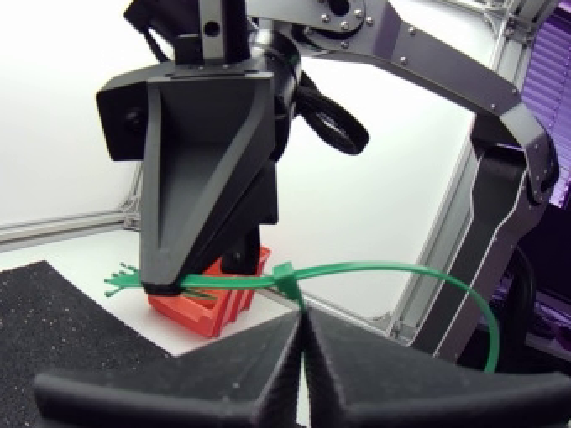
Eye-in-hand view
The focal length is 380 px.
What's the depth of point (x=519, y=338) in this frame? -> About 76.4 cm from the camera.
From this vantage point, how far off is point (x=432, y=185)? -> Point (x=432, y=185) sits about 74.7 cm away.
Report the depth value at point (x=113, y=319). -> Estimated at 52.9 cm.
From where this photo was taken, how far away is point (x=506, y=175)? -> I'd say 34.1 cm.
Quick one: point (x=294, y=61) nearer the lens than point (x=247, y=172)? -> no
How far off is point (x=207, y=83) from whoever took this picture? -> 13.3 cm, roughly.
